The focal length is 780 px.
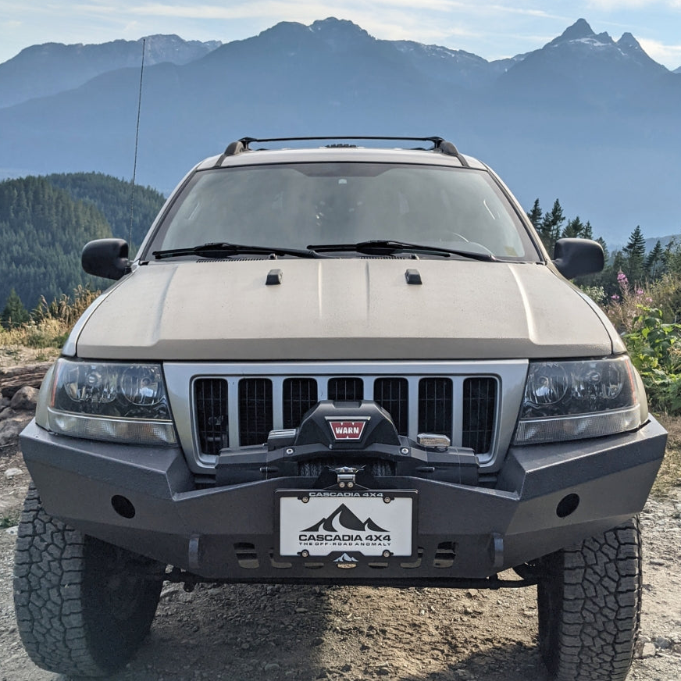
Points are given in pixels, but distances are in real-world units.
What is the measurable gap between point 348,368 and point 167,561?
2.68 ft

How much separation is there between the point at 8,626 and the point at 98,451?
1.44 meters

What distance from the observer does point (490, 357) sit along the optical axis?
7.52 feet

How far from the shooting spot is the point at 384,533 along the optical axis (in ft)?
6.97

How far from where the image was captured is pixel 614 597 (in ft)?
8.08

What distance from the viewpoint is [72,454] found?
2281 millimetres

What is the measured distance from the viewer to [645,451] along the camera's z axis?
2302mm

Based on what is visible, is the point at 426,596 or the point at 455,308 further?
the point at 426,596

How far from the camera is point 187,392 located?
2.29m

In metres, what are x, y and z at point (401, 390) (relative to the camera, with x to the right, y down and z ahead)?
(0.18, 0.15, 2.29)

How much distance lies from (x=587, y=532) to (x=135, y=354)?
1.46 metres

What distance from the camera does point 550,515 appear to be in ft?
7.23

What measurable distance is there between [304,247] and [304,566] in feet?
4.87

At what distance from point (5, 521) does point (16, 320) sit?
1249 centimetres

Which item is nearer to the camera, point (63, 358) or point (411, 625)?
point (63, 358)

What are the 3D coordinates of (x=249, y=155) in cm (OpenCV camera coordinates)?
(-47, -95, 403)

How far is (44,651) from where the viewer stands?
8.44 ft

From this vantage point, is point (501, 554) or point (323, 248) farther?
point (323, 248)

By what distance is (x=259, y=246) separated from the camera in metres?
3.27

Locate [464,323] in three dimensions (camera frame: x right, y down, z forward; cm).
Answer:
(38, -5, 239)

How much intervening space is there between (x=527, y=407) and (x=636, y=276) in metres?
50.4
